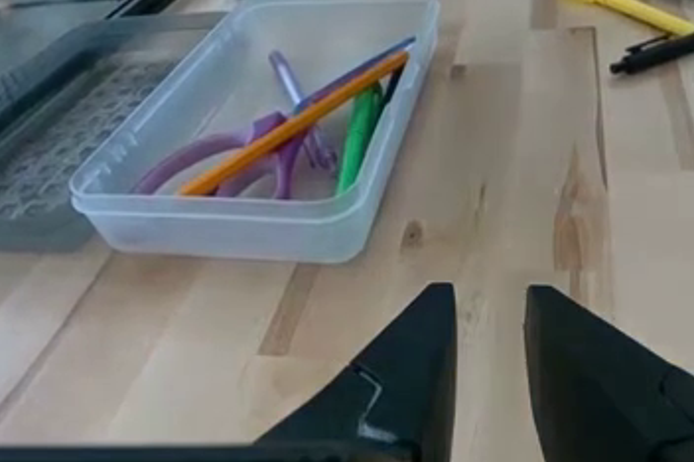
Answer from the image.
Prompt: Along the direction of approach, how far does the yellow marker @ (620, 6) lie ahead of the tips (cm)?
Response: 33.6 centimetres ahead.

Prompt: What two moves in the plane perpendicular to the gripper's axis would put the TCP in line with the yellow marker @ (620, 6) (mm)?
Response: Move 111 millimetres right and 31 millimetres up.

